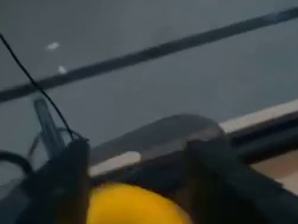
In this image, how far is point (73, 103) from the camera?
1.439 meters

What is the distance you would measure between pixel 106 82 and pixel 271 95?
2.024 feet

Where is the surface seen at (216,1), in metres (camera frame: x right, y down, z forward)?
(0.313, -0.525, 1.831)

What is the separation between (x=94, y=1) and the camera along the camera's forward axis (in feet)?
6.140

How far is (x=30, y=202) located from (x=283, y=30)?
69.19 inches

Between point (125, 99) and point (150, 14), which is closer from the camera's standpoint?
point (125, 99)

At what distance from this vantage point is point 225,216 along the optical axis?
82 millimetres

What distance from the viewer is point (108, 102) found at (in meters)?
1.439

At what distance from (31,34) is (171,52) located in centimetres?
65.8

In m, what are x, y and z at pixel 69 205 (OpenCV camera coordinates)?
(-0.015, 0.018, 0.072)

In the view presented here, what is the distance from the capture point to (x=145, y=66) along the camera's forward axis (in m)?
1.558

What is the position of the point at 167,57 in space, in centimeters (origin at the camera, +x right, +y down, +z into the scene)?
(7.3, -22.8, 159.1)

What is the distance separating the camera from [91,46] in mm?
1648

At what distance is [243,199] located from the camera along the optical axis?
0.074 m

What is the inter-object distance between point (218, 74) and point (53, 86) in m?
0.651

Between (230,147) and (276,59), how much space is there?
1.389m

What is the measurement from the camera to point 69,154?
0.303 ft

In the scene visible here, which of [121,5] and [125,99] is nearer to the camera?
[125,99]

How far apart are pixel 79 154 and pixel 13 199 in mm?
27

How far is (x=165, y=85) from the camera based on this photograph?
1.486m
